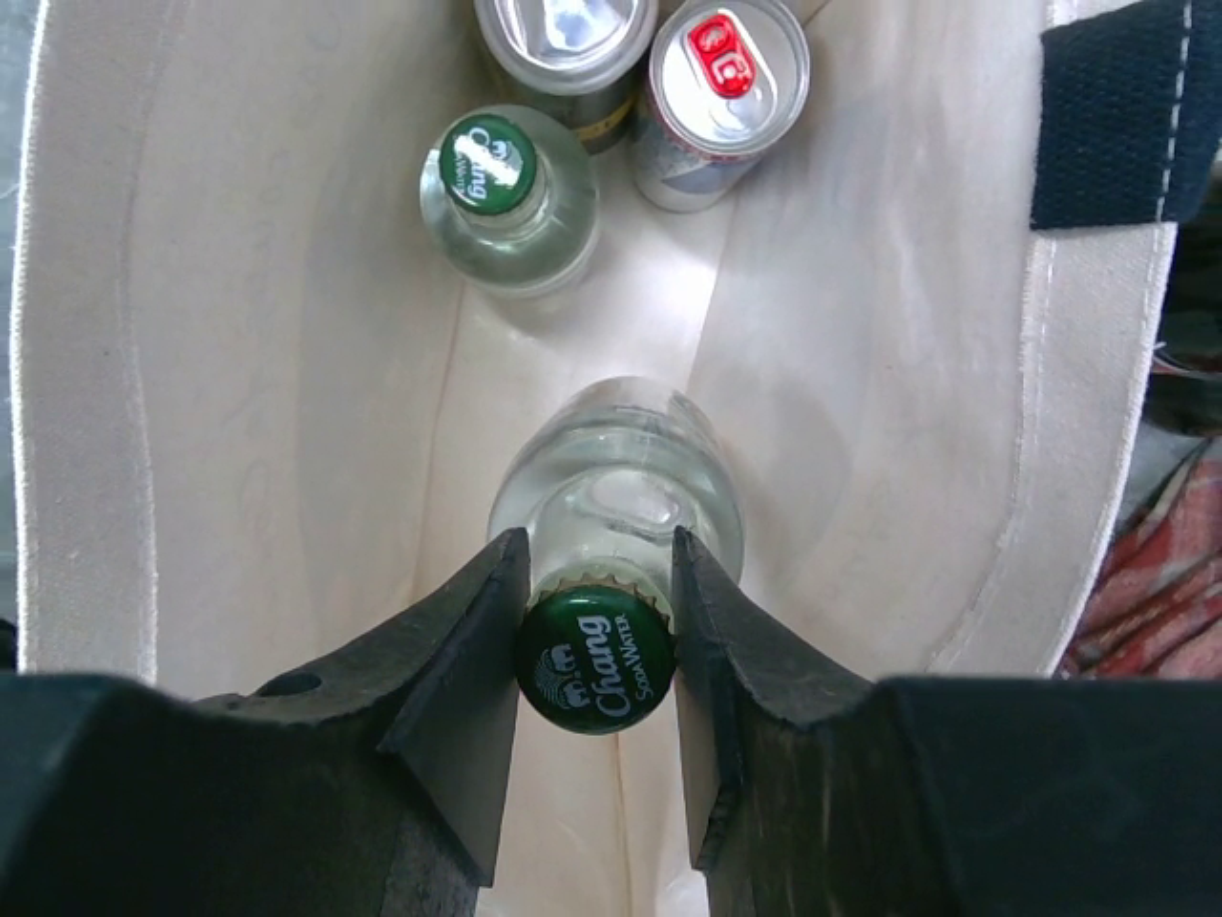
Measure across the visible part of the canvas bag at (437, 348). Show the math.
Actual span ≈ 19.5 cm
Opposite edges: (12, 348), (1150, 348)
Apparent span = 1150 - 12 = 1138 px
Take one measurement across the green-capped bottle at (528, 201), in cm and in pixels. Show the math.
Actual span ≈ 5.9 cm
Opposite edges: (421, 201), (596, 201)
Apparent span = 596 - 421 = 175 px
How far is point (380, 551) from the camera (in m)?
0.32
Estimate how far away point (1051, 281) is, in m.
0.15
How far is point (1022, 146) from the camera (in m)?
0.15
